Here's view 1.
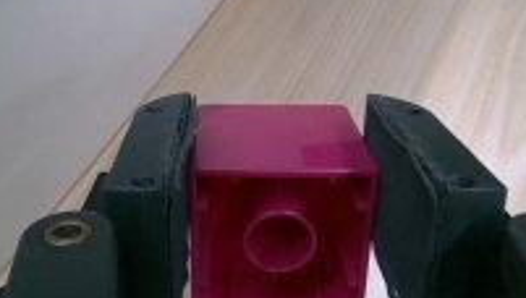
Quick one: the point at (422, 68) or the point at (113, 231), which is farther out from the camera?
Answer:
Looks like the point at (422, 68).
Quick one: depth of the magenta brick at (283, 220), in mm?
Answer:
Depth: 93 millimeters.
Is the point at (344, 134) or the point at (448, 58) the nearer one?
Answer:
The point at (344, 134) is closest.
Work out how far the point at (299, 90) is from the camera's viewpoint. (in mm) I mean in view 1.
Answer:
Around 225 millimeters.
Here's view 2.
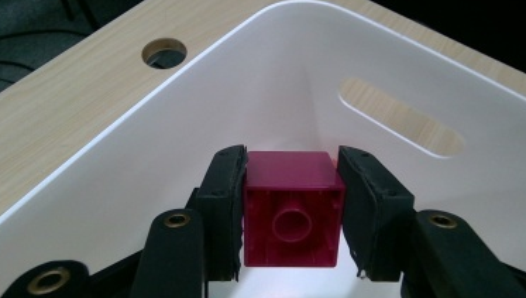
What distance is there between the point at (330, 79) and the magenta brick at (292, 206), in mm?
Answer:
Close to 137 millimeters.
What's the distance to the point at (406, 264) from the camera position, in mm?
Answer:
Roughly 72 millimeters.
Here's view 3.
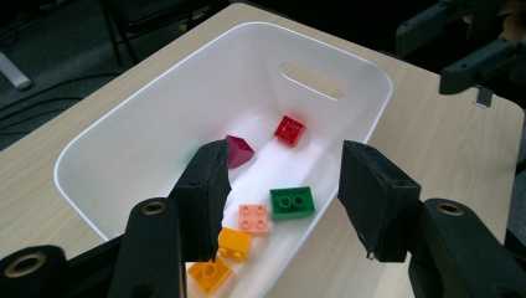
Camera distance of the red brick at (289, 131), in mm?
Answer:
Around 368 millimeters.
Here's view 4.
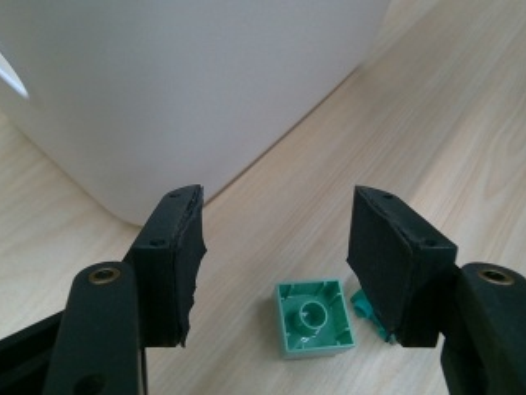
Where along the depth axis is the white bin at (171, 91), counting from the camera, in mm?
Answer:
That's 126 millimeters.
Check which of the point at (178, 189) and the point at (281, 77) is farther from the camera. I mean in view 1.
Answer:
The point at (281, 77) is more distant.
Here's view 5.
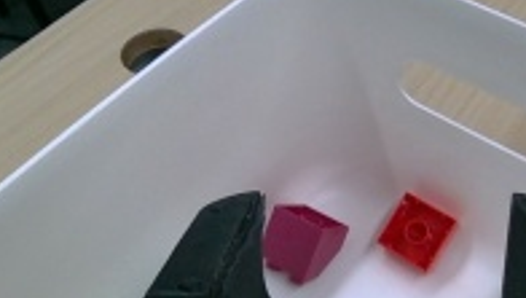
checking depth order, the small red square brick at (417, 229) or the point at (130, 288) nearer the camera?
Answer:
The point at (130, 288) is the nearer one.
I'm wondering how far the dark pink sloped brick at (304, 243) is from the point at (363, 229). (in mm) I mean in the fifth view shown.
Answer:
The distance is about 45 millimeters.
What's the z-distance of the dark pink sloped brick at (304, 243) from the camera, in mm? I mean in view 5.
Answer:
Roughly 295 millimeters from the viewpoint.
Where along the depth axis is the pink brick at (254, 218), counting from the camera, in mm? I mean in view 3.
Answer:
Maybe 295 millimeters.
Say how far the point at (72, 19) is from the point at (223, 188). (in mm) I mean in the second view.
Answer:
~1509 millimeters
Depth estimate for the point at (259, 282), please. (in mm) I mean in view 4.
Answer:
Somewhere near 193 millimeters.
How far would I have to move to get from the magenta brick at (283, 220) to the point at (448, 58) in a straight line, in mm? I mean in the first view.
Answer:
The distance is about 175 millimeters.
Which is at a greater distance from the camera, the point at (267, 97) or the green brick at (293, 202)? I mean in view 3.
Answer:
I'd go with the point at (267, 97).
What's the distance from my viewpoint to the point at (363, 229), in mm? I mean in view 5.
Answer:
Approximately 323 millimeters.
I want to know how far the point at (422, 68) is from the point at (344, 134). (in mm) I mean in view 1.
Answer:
Best guess: 153 millimeters.
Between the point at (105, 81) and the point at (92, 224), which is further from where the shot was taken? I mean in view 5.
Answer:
I'd go with the point at (105, 81).
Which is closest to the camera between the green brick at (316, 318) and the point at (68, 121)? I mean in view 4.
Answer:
Pretty sure it's the point at (68, 121).
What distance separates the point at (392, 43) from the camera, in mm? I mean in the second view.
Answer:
Roughly 161 millimeters.
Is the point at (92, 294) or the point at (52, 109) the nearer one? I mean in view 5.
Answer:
The point at (92, 294) sits closer.
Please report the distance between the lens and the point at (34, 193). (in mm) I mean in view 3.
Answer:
Estimated at 338 millimeters.
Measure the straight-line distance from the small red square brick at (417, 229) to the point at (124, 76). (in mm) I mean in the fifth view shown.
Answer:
Best guess: 238 millimeters.
